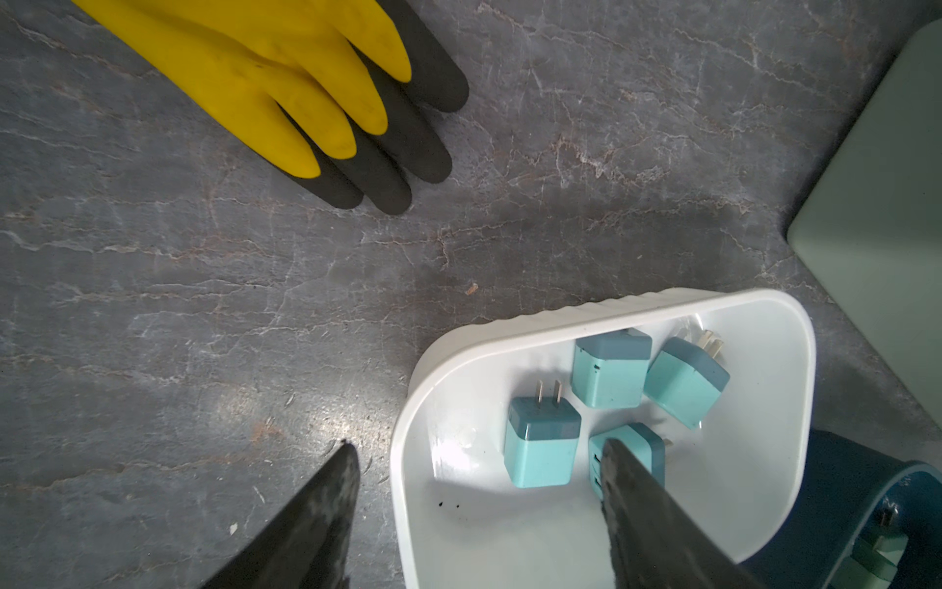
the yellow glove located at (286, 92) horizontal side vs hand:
Left
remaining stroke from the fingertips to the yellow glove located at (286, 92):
0.099 meters
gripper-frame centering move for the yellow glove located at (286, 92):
Left by 0.081 meters and up by 0.094 meters
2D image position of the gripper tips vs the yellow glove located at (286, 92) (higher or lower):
Lower
